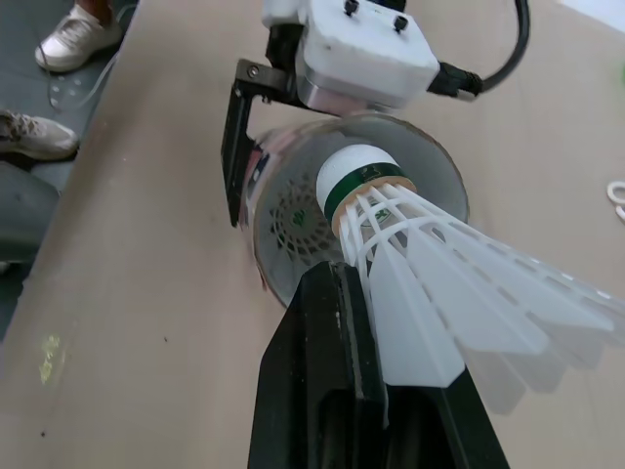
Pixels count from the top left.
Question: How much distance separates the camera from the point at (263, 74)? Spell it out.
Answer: Seven inches.

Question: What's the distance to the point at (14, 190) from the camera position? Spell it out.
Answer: Sixteen inches.

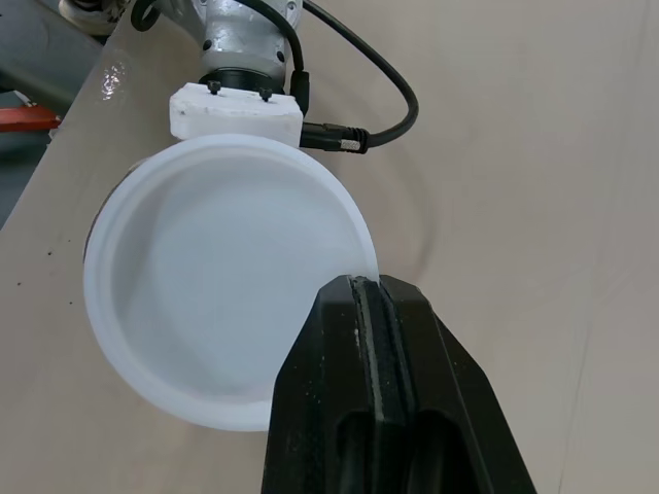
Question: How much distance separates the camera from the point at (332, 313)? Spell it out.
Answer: Three inches.

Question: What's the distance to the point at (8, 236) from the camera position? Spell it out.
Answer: Nine inches.

